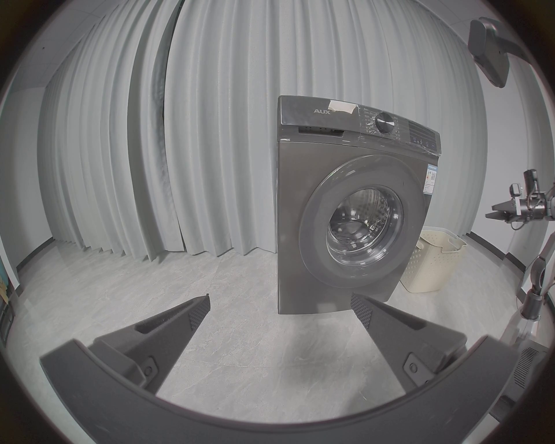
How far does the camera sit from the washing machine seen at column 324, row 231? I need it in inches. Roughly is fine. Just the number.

17

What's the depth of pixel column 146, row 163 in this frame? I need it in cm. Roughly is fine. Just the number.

74

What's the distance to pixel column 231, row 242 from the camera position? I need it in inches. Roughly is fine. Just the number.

43

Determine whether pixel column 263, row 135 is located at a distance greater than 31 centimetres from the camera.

yes

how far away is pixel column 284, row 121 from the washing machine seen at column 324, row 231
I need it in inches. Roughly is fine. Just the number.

13

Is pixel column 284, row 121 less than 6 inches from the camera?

no

